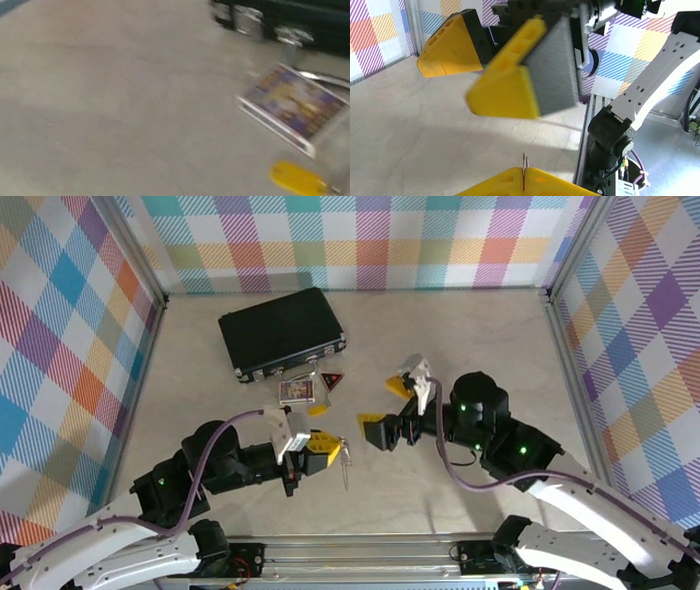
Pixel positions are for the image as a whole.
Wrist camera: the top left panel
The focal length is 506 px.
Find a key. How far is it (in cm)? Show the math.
Pixel: (298, 180)
Edge pixels: (274, 168), (326, 194)
Span in the image = sqrt((326 - 274)^2 + (194 - 168)^2) = 58 px
True span ≈ 4.6 cm
Distance from the camera = focal length * true span / span in the image = 506 * 4.6 / 58 = 40.1 cm
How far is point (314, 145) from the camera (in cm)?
42.6
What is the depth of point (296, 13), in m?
0.493
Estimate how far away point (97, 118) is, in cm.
53.6
